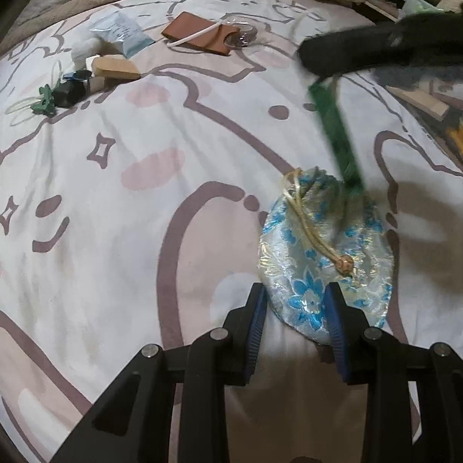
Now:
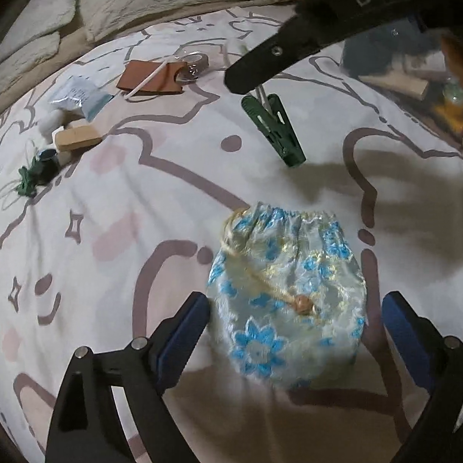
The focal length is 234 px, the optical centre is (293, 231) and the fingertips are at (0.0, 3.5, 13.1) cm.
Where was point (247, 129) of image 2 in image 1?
[295, 104]
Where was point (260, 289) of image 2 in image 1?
[310, 243]
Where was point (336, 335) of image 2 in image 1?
[368, 298]
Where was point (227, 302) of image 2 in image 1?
[287, 248]
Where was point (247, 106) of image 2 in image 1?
[318, 84]
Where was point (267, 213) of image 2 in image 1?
[323, 178]
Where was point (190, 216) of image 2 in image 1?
[238, 165]
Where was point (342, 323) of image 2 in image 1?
[373, 288]
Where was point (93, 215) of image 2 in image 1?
[126, 143]
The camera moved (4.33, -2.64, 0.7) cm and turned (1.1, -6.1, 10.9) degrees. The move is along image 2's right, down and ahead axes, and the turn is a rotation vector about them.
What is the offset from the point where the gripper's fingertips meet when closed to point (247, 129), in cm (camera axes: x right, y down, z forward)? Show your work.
Same point in image 1: (295, 104)
Lens distortion: noticeable, but triangulation still works here
Corrected for the turn = (295, 104) rotated by (-1.1, 6.1, -10.9) degrees = (296, 109)
Parallax in x = 296 - 247 = 49 px
Pixels from centre = 296 - 293 = 3 px
Depth = (focal length * move right - pixels from centre * move ahead) / parallax = (234 * 4.33 - 3 * 0.7) / 49 = (1013.22 - 2.1) / 49 = 1011.12 / 49 = 20.6 cm
Right of the camera: about -4.4 cm
Down from the camera: about -9.8 cm
Offset = (right, down, depth) - fingertips = (-4.4, -9.8, 20.6) - (0.0, 3.5, 13.1) = (-4.4, -13.3, 7.5) cm
Between the fingers? no
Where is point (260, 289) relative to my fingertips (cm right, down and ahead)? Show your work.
Same point in image 1: (310, 243)
Lens distortion: small
Corrected for the turn = (310, 243) rotated by (-1.1, 6.1, -10.9) degrees = (338, 242)
Parallax in x = 338 - 260 = 78 px
Pixels from centre = 338 - 293 = 45 px
Depth = (focal length * move right - pixels from centre * move ahead) / parallax = (234 * 4.33 - 45 * 0.7) / 78 = (1013.22 - 31.5) / 78 = 981.72 / 78 = 12.6 cm
Right of the camera = (x - centre x) * depth / focal length = (260 - 293) * 12.6 / 234 = -1.8 cm
Down from the camera = (y - centre y) * depth / focal length = (289 - 231) * 12.6 / 234 = 3.1 cm
Offset = (right, down, depth) - fingertips = (-1.8, 3.1, 12.6) - (0.0, 3.5, 13.1) = (-1.8, -0.4, -0.5) cm
Between the fingers? yes
